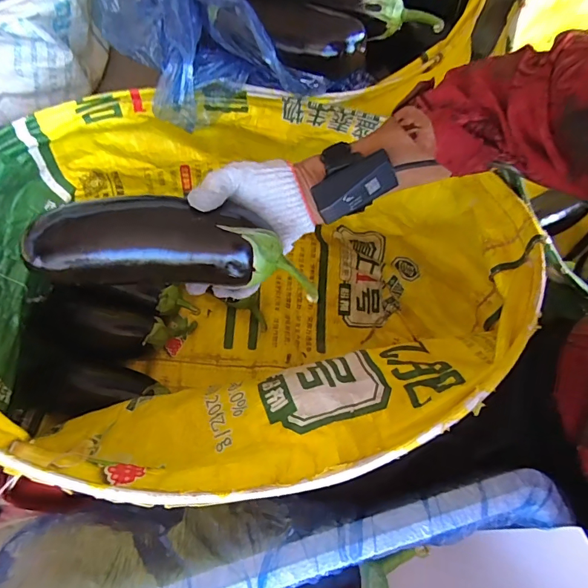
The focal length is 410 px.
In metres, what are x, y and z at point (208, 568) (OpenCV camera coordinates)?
(-0.062, 0.195, 0.287)

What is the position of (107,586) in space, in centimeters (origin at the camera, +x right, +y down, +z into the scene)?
(-13.6, 21.2, 28.9)

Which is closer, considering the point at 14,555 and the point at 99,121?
the point at 14,555

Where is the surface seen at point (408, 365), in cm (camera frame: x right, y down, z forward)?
(10.1, 6.5, 37.5)

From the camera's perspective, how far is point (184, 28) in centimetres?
53.3

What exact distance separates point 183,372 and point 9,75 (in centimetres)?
62.4

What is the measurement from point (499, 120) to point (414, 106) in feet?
0.232

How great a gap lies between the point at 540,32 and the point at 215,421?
0.736 meters

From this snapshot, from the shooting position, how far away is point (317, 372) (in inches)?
14.87

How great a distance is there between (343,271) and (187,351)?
0.300 meters

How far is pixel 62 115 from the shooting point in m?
0.524

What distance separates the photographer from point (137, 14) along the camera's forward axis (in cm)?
62.3

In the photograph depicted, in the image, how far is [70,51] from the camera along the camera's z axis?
750 millimetres

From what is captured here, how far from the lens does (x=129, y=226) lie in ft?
1.171

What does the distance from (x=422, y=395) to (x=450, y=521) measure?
9.3 centimetres

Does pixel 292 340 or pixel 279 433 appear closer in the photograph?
pixel 279 433

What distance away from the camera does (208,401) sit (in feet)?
1.309

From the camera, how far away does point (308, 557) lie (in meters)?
0.289

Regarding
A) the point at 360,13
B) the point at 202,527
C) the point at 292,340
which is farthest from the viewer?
the point at 292,340

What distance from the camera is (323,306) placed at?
0.693 m

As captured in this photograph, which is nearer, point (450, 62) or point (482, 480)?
point (482, 480)

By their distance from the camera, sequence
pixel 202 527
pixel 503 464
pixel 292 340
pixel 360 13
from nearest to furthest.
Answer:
pixel 202 527
pixel 503 464
pixel 360 13
pixel 292 340

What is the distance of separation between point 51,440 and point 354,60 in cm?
58.2
